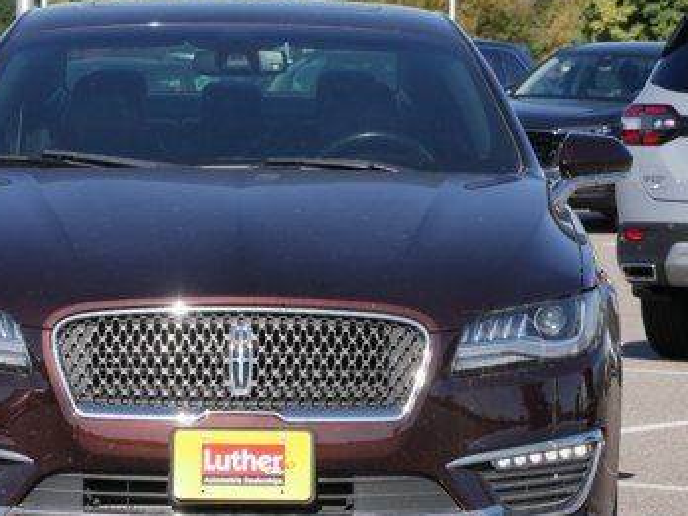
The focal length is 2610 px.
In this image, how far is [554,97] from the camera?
80.5 feet

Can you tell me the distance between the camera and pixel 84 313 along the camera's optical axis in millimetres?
6249

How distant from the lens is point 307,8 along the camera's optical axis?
8.37 meters

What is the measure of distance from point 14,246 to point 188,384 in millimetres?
643

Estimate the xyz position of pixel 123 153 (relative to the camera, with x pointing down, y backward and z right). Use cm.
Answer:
(-30, -750, -63)

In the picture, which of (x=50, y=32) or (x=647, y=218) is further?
(x=647, y=218)

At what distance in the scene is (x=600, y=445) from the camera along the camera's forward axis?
21.6 ft

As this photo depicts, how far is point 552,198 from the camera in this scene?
7.33 meters

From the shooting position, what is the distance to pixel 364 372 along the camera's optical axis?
247 inches

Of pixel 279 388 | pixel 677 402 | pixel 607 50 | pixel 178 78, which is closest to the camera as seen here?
pixel 279 388

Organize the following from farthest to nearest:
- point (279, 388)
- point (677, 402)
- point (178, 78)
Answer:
point (677, 402) → point (178, 78) → point (279, 388)

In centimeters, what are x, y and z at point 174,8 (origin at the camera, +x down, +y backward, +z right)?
(-79, -829, -54)

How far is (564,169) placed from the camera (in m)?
7.90

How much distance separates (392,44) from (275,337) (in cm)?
200

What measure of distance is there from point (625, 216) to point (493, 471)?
6.55m

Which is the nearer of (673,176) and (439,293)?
(439,293)

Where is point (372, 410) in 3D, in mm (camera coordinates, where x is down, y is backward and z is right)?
(365, -6251, 69)

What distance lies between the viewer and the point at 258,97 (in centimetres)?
772

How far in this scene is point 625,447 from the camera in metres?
9.91

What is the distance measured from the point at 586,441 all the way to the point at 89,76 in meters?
2.11

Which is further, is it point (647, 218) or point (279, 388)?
point (647, 218)

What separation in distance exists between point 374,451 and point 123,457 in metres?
0.60

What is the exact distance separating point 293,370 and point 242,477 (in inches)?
11.2
